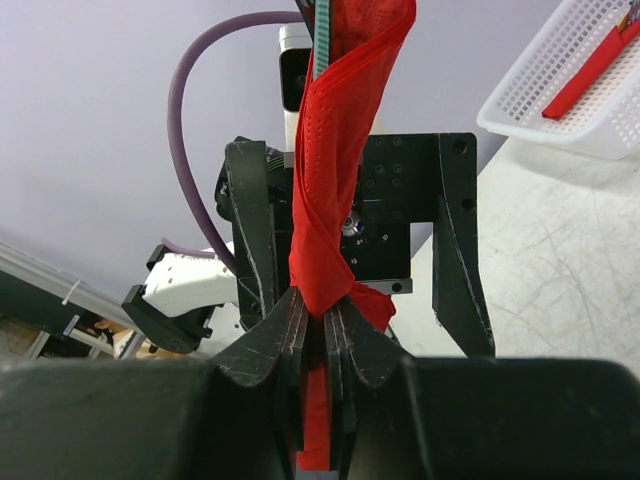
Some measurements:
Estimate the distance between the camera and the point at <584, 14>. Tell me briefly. Maybe 65.1 cm.
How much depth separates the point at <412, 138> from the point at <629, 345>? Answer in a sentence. The point at <629, 345> is farther by 18.5 cm.
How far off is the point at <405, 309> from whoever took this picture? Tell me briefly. 75.9 cm from the camera.
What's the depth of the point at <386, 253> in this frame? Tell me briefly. Around 24.4 cm.
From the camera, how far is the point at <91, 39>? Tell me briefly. 62.6 cm, roughly.
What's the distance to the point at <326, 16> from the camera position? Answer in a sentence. It's roughly 9.5 cm from the lens.
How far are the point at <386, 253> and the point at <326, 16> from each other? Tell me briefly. About 16.7 cm, straight-line.
